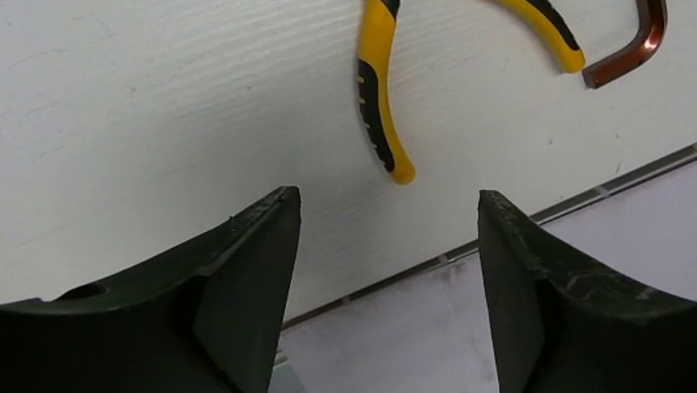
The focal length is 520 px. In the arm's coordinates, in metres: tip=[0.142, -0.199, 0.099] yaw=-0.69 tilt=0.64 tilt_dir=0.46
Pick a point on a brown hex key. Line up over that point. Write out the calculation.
Brown hex key: pixel (618, 61)
Going straight down, the gripper lands at: (337, 122)
Error right in the picture ≈ 0.136 m
Error up in the picture ≈ 0.023 m
Picture right, in the arm's axes = (cos(yaw), sin(yaw)) = (cos(-0.69), sin(-0.69)) = (0.771, -0.637)
Picture up, in the arm's axes = (-sin(yaw), cos(yaw)) = (0.637, 0.771)
Move = error right * picture right + error up * picture up = 0.136 * (0.771, -0.637) + 0.023 * (0.637, 0.771) = (0.120, -0.069) m
New position = tip + move = (0.142, -0.199) + (0.120, -0.069) = (0.262, -0.268) m
Length of the move = sqrt(0.120^2 + (-0.069)^2) = 0.138 m
Lined up before the move (within 0.02 m)? 0.138 >= 0.02, so no
